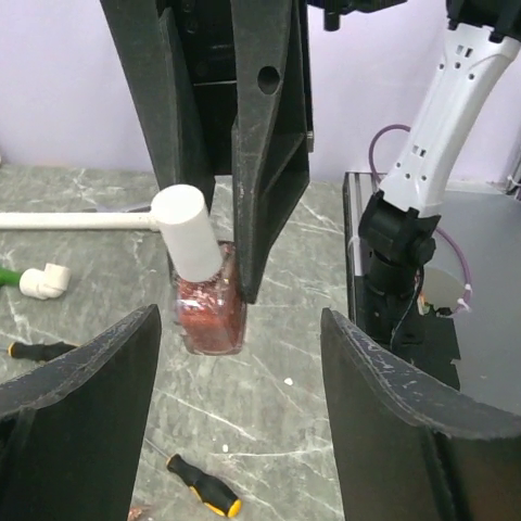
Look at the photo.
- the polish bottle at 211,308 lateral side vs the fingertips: Left.
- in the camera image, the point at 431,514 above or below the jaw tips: Below.
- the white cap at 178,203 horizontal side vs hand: Left.
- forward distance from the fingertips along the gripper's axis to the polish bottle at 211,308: 0.9 centimetres.
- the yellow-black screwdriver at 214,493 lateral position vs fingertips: Left by 3.6 centimetres.
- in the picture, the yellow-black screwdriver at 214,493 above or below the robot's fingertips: Below.
